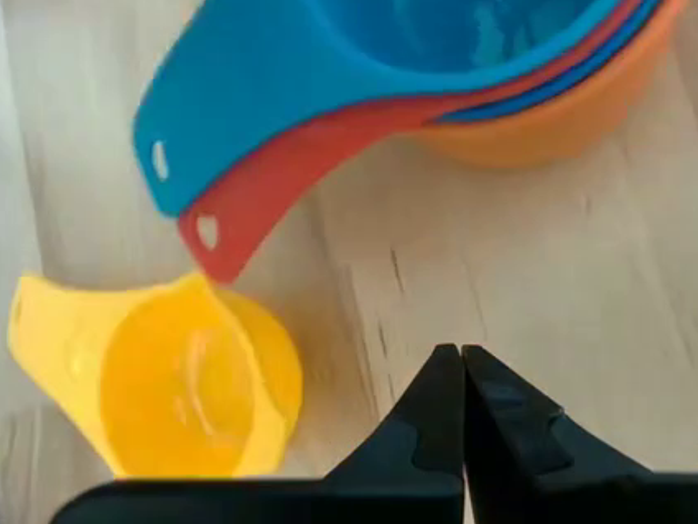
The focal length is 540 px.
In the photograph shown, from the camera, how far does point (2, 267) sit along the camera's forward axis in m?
0.259

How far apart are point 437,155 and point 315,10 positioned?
66 millimetres

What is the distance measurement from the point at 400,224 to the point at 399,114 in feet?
0.211

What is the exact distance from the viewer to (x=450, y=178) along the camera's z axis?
162mm

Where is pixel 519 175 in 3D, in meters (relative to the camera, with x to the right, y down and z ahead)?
(0.050, -0.025, 0.152)

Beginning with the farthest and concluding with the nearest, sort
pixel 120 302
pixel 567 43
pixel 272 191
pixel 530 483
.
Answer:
1. pixel 120 302
2. pixel 272 191
3. pixel 567 43
4. pixel 530 483

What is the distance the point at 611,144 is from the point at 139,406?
0.167 m

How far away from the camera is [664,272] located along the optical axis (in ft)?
0.433

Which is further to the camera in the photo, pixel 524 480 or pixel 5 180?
pixel 5 180

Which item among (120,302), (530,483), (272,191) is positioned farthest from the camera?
(120,302)

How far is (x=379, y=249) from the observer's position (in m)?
0.172

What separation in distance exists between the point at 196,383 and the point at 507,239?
0.118 metres

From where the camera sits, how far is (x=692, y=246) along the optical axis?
129mm

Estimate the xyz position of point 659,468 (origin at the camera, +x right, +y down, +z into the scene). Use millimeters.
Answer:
(81, 54, 129)

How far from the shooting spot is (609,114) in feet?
0.437

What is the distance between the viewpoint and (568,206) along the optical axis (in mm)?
145

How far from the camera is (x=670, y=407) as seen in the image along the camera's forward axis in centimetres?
12.9

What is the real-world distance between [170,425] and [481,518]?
13.3 cm

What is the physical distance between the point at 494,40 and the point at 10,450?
0.845ft

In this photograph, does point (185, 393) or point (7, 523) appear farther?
point (7, 523)

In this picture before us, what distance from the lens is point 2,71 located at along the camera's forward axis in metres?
0.269

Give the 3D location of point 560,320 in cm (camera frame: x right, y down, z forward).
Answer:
(5.9, 1.6, 14.4)
